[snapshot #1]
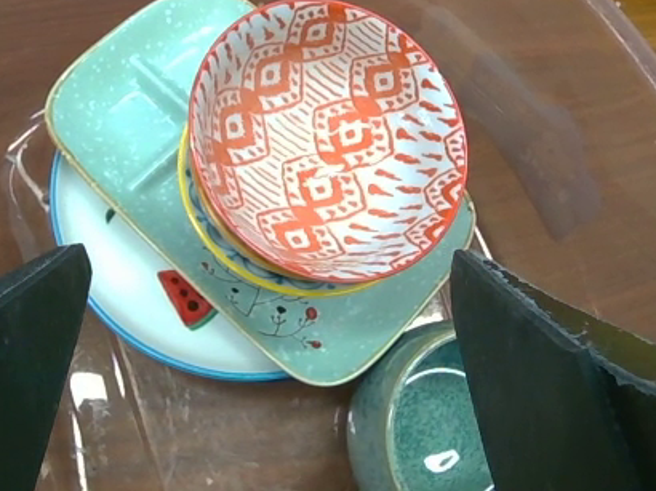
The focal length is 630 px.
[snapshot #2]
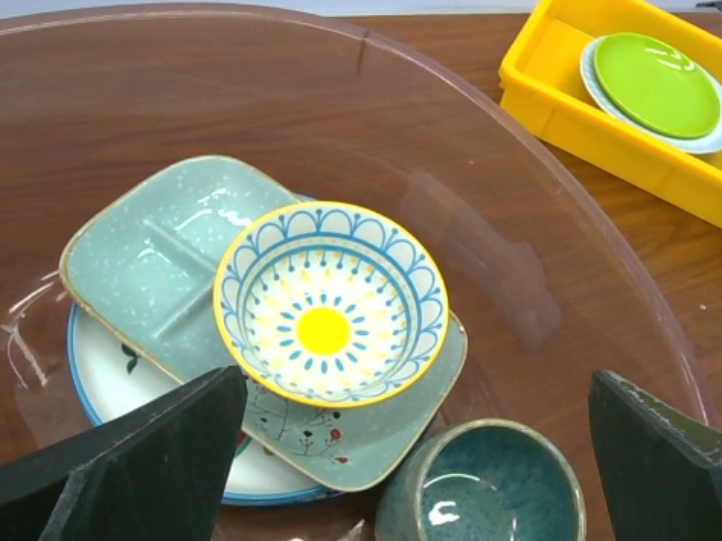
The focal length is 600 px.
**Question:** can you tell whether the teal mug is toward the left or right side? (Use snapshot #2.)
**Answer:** Right.

